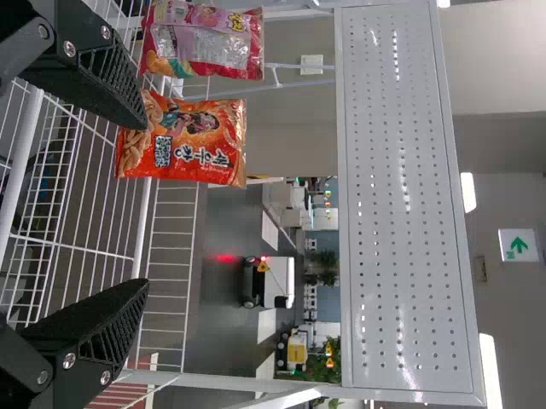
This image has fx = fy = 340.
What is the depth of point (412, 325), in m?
0.49
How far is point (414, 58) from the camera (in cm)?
60.5
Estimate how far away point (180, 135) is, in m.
0.55
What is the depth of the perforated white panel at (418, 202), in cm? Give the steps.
Real size ≈ 19.5 cm
Endpoints: (339, 204), (462, 201)
Size in pixels = √((462 - 339)² + (204 - 201)²) = 123 px
Depth = focal length × real size / size in pixels = 340 × 19.5 / 123 = 53.9 cm
